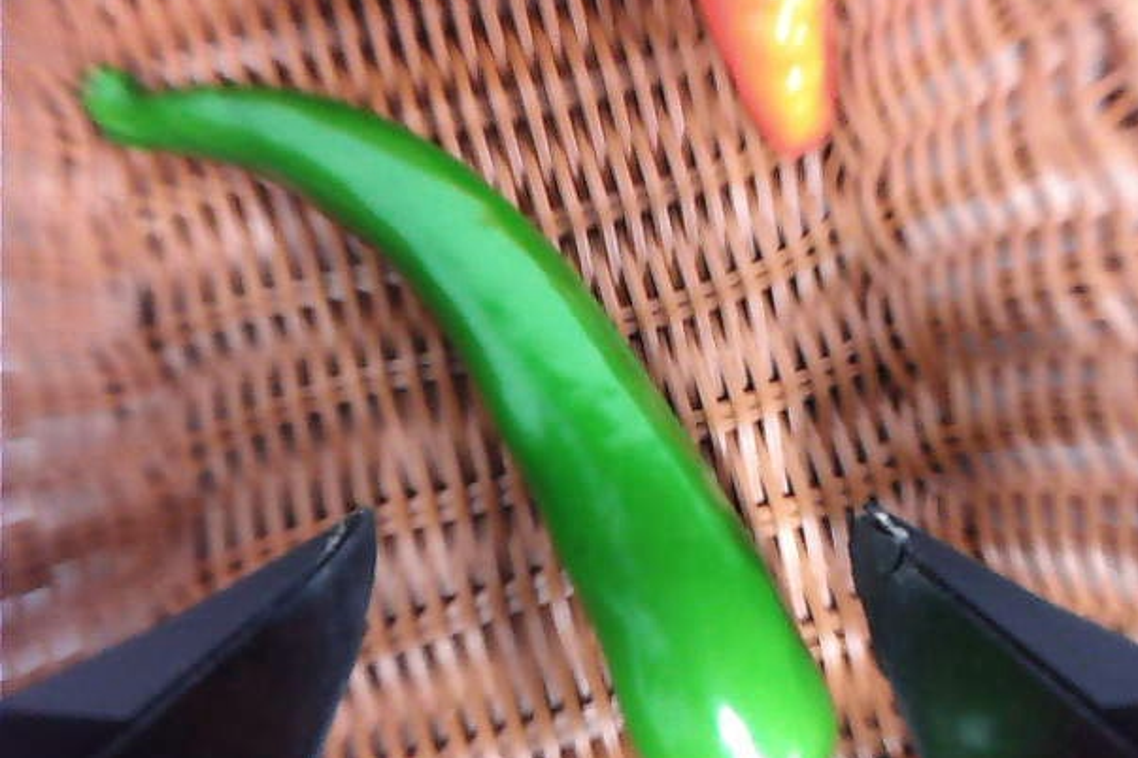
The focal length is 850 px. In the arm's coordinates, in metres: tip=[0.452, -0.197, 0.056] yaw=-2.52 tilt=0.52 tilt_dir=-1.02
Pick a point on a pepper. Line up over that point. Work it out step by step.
Pepper: at (546, 391)
Going straight down, the gripper lands at: (617, 536)
Offset right in the picture ≈ -0.011 m
Offset up in the picture ≈ 0.023 m
Picture right, in the arm's axes = (cos(yaw), sin(yaw)) = (cos(-2.52), sin(-2.52)) = (-0.813, -0.582)
Picture up, in the arm's axes = (-sin(yaw), cos(yaw)) = (0.582, -0.813)
Move = offset right × picture right + offset up × picture up = -0.011 × (-0.813, -0.582) + 0.023 × (0.582, -0.813) = (0.022, -0.012) m
Target = tip + move = (0.452, -0.197) + (0.022, -0.012) = (0.474, -0.209) m
Distance to move = √(0.022² + (-0.012)²) = 0.025 m
Lined up already (within 0.02 m)? 0.025 ≥ 0.02, so no
